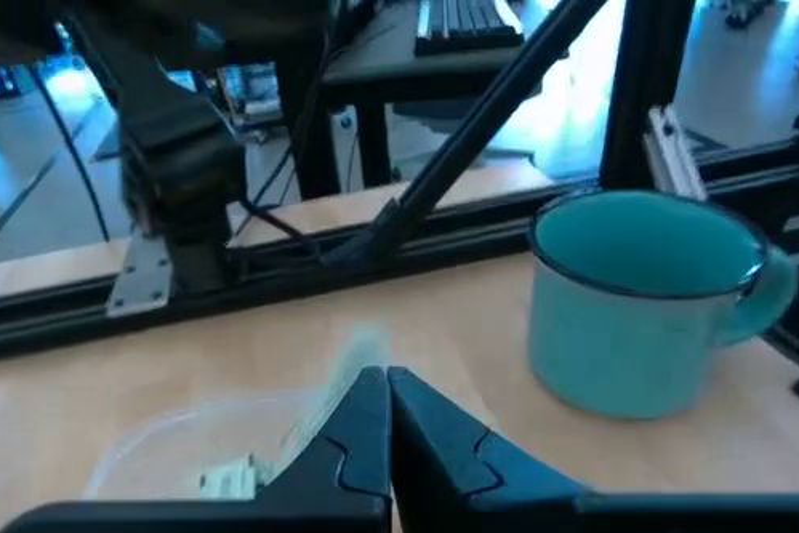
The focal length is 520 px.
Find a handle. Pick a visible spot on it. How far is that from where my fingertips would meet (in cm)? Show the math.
Where the fingertips would meet: pixel (381, 384), depth ≈ 11.0 cm
Handle: pixel (762, 301), depth ≈ 29.3 cm
Ahead = object depth − fingertip depth = 29.3 − 11.0 = 18.3 cm
Right of the fingertips ≈ 23.5 cm
Down from the fingertips ≈ -1.5 cm
Straight-line distance = √(ahead² + right² + down²) = √(18.3² + 23.5² + (-1.5)²) = 29.8 cm
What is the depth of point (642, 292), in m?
0.23
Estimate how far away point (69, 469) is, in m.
0.32
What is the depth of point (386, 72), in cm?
78.8
